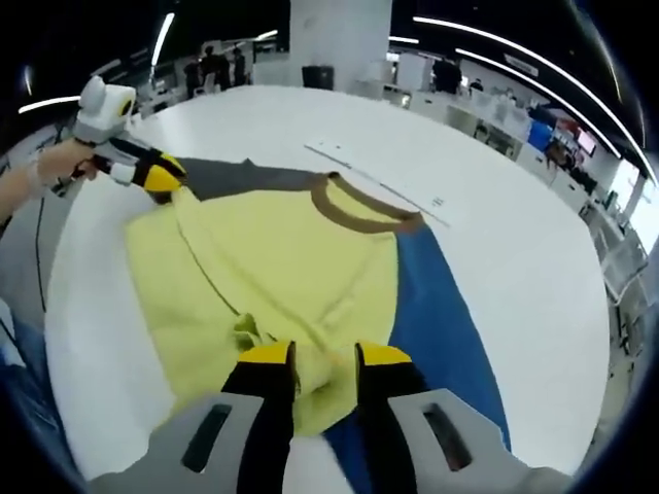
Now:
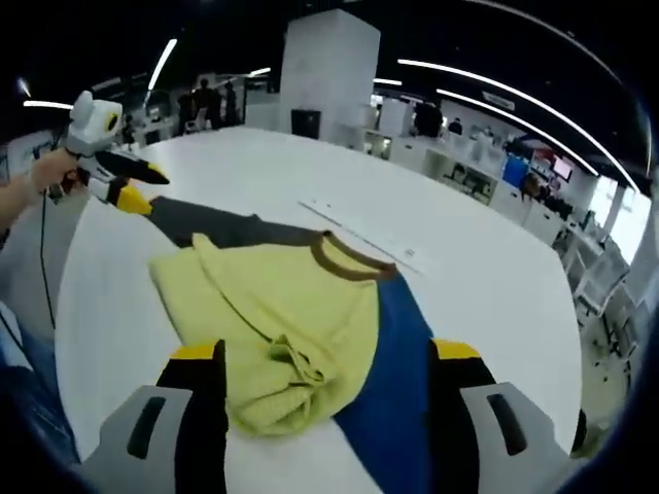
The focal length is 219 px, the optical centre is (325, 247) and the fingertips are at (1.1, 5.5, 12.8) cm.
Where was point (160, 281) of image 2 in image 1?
[130, 247]
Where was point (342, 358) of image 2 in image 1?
[338, 346]
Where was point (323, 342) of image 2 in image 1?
[313, 323]
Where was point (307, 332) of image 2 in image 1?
[292, 309]
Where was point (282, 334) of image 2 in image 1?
[248, 315]
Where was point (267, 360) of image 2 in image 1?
[233, 346]
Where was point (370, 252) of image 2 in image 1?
[387, 198]
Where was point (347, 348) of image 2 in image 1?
[349, 328]
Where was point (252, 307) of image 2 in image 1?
[229, 274]
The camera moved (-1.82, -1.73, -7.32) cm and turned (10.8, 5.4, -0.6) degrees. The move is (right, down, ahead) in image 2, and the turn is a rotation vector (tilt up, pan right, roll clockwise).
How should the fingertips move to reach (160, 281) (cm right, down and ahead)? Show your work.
Same point in image 1: (130, 247)
Lens distortion: too large to triangulate
Depth by eye ≈ 22.9 cm
Right of the camera ≈ -22.2 cm
Down from the camera ≈ 4.5 cm
From the fingertips = (right, down, depth) − fingertips = (-22.2, 4.5, 22.9) − (1.1, 5.5, 12.8) = (-23.3, -1.0, 10.1) cm
If I closed now, would that point be between the fingertips? no
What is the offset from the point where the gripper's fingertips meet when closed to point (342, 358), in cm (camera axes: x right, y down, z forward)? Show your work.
Same point in image 1: (338, 346)
Lens distortion: too large to triangulate
Depth by eye ≈ 19.0 cm
Right of the camera ≈ 1.6 cm
Down from the camera ≈ 10.6 cm
From the fingertips = (right, down, depth) − fingertips = (1.6, 10.6, 19.0) − (1.1, 5.5, 12.8) = (0.5, 5.1, 6.2) cm
If I closed now, would that point be between the fingertips? no
